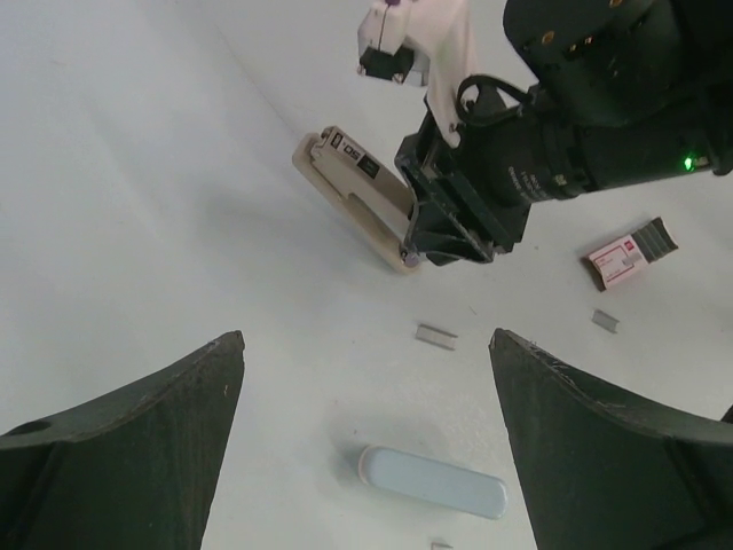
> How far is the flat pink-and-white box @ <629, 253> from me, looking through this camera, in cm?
47 cm.
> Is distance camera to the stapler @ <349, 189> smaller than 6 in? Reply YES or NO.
NO.
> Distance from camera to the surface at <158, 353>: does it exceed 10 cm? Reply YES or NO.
YES.
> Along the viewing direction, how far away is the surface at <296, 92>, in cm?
43 cm.
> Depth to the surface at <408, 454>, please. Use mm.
320 mm.
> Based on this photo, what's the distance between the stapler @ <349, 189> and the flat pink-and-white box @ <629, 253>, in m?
0.33 m.
